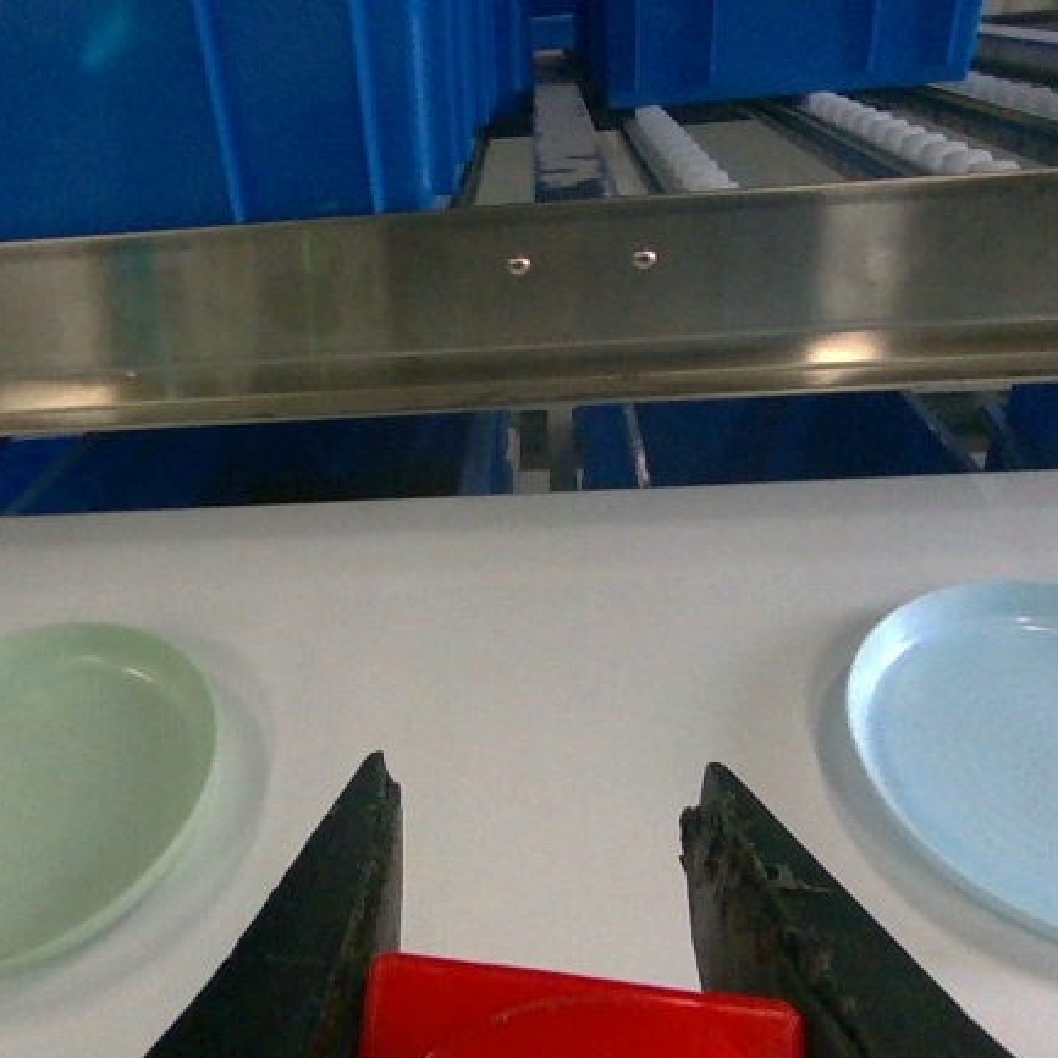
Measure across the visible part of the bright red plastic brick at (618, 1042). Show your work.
True size ≈ 3.3 cm
Opposite edges: (360, 1042), (802, 1042)
Apparent size = 802 - 360 = 442 px
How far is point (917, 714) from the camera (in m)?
0.421
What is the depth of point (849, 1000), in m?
0.066
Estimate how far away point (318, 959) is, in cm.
6.9
